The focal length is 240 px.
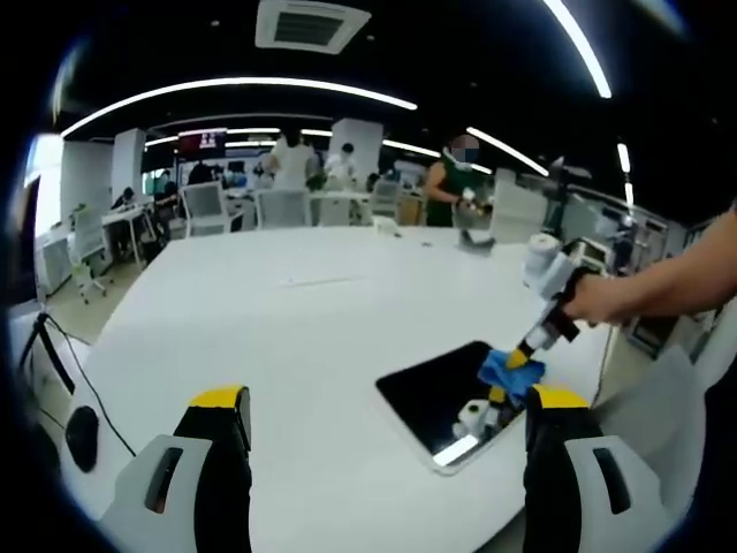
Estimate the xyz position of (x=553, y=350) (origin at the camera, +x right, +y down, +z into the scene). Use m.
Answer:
(0.353, 0.142, 0.399)

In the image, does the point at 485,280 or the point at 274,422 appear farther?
the point at 485,280

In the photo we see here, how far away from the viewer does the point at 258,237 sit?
907 mm

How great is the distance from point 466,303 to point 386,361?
0.974 feet

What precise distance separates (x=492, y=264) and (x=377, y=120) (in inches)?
210.74

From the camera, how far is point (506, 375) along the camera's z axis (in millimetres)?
312

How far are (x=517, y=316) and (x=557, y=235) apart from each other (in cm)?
196.1

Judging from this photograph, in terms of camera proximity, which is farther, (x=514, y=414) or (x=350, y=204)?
(x=350, y=204)

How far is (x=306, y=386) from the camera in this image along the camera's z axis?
28.7cm

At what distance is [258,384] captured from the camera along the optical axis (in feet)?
0.894

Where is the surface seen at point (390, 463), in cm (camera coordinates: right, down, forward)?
(0.9, 18.7, 20.1)

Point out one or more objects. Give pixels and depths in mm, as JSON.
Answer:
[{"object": "counter", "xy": [276, 311], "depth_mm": 441}]

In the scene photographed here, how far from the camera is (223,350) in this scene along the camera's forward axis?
314 millimetres

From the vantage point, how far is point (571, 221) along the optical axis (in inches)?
174.12

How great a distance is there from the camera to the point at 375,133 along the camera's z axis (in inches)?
193.74

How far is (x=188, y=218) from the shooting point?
1594mm

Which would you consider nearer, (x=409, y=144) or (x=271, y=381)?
(x=271, y=381)

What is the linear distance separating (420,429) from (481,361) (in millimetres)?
174
